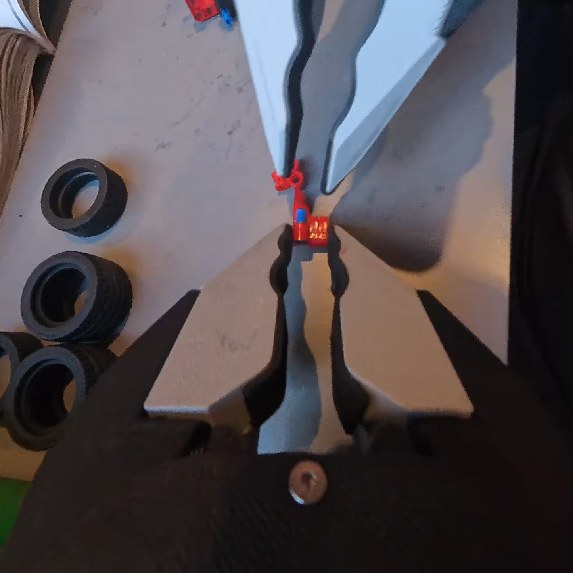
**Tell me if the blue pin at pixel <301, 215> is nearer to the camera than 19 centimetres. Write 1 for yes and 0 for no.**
1

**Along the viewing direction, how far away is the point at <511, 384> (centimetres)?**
roughly 6.7 centimetres

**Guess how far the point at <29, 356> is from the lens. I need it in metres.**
roughly 0.157 metres

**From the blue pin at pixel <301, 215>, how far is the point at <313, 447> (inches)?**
roughly 3.9 inches

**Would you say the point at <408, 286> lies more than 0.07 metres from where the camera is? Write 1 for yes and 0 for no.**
1

